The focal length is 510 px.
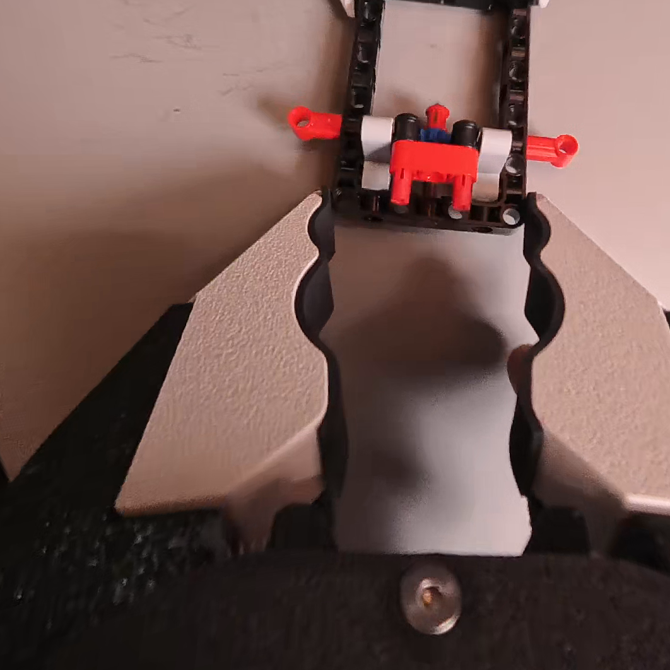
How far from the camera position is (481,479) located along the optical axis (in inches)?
6.18

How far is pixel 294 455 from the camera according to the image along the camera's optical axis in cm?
7.4

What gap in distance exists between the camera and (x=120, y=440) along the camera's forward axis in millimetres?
79

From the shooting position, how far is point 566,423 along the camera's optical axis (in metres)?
0.07

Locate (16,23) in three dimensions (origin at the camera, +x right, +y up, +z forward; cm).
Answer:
(-10.7, 11.1, 18.5)

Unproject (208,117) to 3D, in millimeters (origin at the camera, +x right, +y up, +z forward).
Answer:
(-41, 75, 172)

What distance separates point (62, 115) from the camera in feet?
0.60

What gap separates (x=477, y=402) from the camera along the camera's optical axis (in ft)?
0.52

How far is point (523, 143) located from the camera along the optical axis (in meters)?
0.14

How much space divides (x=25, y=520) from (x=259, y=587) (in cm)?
3.2

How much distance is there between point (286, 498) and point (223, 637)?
2.1 centimetres

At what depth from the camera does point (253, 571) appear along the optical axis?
0.194ft

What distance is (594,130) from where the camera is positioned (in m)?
0.15

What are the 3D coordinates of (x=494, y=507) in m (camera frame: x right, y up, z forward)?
(0.050, -0.050, 0.156)
